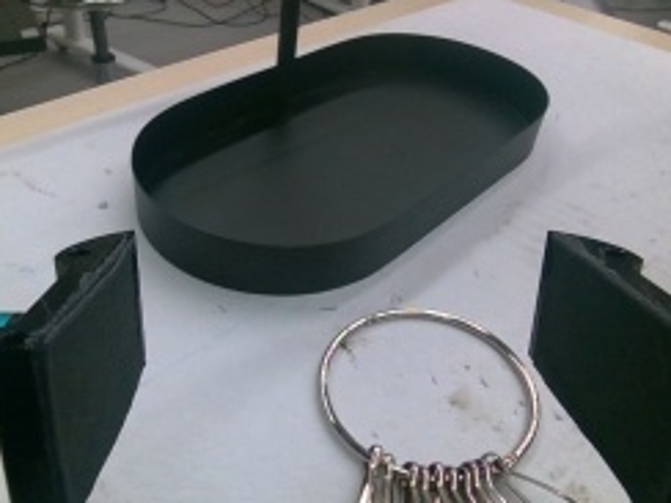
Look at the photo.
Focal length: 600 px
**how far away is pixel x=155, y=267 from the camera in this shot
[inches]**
11

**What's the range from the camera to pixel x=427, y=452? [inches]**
9

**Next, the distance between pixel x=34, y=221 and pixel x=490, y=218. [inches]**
10

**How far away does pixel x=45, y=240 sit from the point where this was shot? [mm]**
288

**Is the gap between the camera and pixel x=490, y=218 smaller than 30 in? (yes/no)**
Yes.

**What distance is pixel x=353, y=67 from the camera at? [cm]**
45

